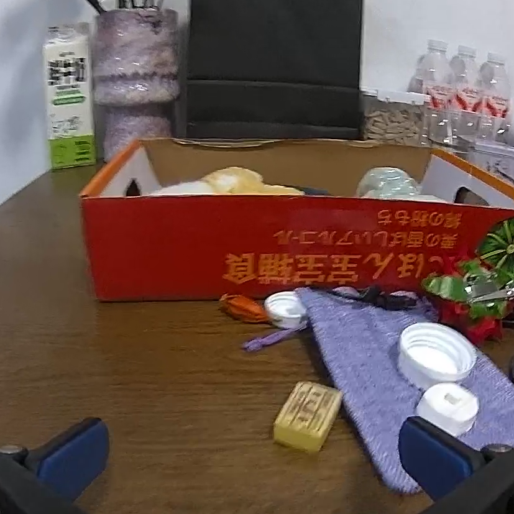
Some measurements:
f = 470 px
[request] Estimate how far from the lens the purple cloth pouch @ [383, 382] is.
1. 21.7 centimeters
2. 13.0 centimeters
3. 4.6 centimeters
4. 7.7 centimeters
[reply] 1
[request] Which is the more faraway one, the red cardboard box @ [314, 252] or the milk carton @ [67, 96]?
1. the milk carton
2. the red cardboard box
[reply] 1
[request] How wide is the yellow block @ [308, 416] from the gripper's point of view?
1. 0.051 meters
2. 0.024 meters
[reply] 2
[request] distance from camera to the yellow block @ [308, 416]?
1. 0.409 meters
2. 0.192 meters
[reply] 2
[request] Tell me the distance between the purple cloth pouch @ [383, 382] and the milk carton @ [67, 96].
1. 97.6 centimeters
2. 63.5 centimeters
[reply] 2
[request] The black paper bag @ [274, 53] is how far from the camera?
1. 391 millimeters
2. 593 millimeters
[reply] 2
